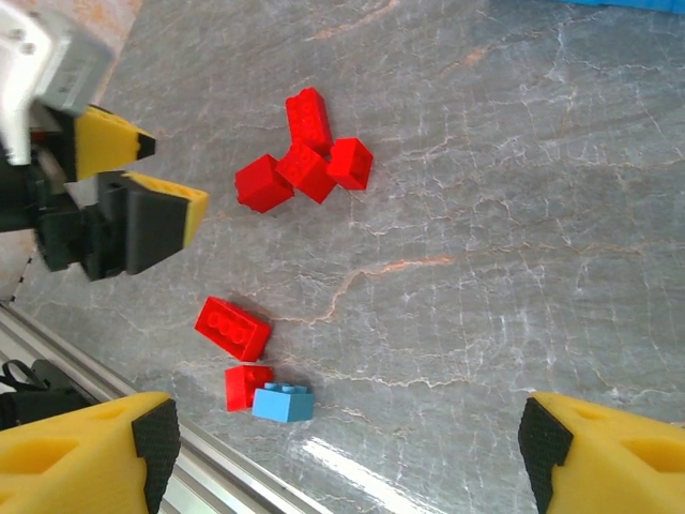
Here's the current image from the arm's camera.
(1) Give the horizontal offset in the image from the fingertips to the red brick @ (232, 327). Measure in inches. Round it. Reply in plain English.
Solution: Roughly 4 inches left.
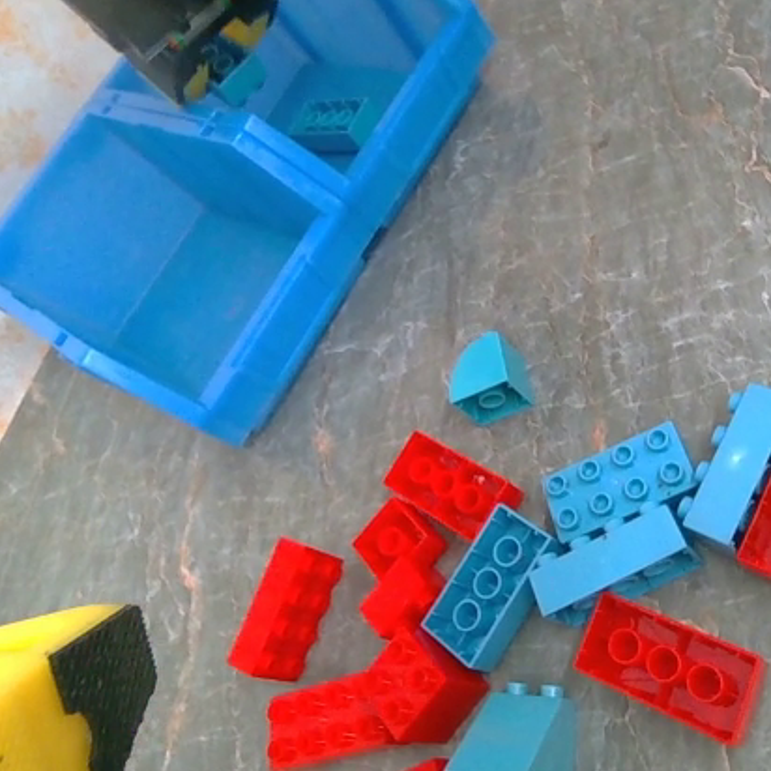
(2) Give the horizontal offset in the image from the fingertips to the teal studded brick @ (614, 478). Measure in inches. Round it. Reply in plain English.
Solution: Roughly 2 inches right.
